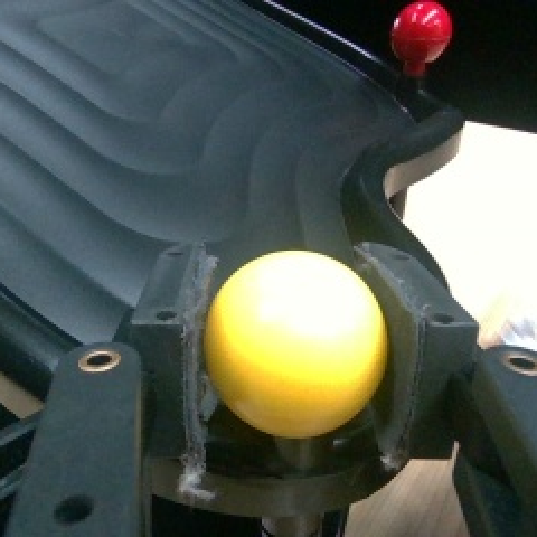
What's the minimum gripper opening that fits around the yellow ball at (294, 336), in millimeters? That'd be about 32 mm.
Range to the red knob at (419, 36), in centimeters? I'd say 32 cm.
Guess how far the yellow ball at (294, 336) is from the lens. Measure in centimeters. Roughly 8 cm.
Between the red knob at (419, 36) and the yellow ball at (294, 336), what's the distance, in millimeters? It comes to 318 mm.
